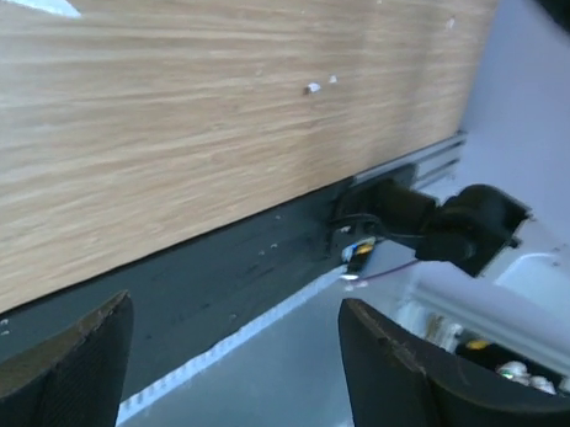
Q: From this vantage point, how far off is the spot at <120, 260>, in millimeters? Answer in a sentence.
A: In this image, the depth of the spot at <120, 260> is roughly 279 millimeters.
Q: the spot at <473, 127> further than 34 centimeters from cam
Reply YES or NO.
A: YES
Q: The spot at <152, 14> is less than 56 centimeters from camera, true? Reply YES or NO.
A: YES
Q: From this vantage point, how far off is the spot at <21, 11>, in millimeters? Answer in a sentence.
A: In camera coordinates, the spot at <21, 11> has a depth of 190 millimeters.
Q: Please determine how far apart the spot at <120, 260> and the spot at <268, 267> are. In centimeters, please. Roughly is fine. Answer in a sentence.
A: Taking depth into account, the spot at <120, 260> and the spot at <268, 267> are 17 centimeters apart.
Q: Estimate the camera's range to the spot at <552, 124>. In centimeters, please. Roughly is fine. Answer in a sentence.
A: The spot at <552, 124> appears at a camera distance of 72 centimeters.
